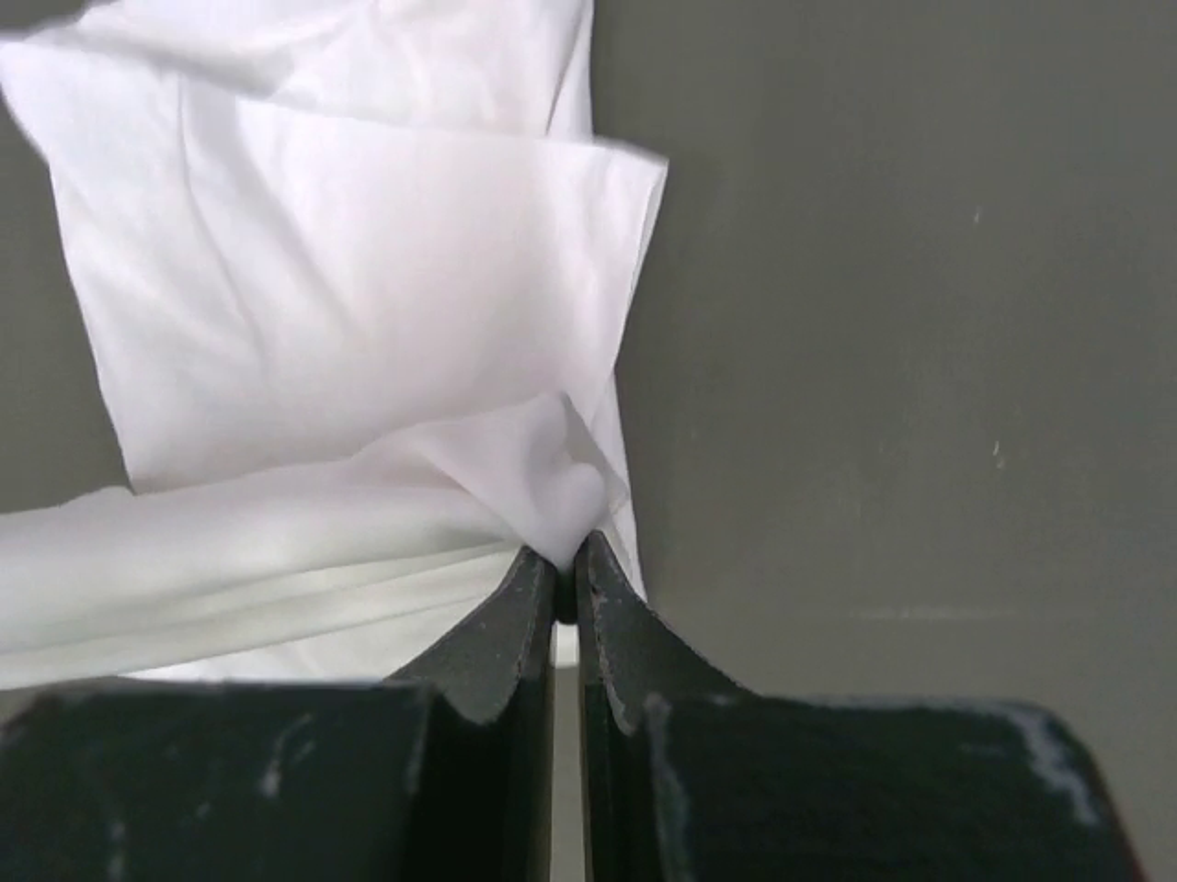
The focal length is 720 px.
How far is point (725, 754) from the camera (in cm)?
3.2
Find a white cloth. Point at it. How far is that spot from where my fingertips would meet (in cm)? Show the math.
Where the fingertips would meet: at (570, 545), depth ≈ 14.9 cm
White cloth: at (344, 230), depth ≈ 26.0 cm
Ahead = object depth − fingertip depth = 26.0 − 14.9 = 11.1 cm
Right of the fingertips ≈ -8.5 cm
Down from the fingertips ≈ -9.9 cm
Distance = √(ahead² + right² + down²) = √(11.1² + (-8.5)² + (-9.9)²) = 17.1 cm
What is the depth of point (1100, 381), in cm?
25.1
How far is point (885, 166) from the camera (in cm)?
25.5
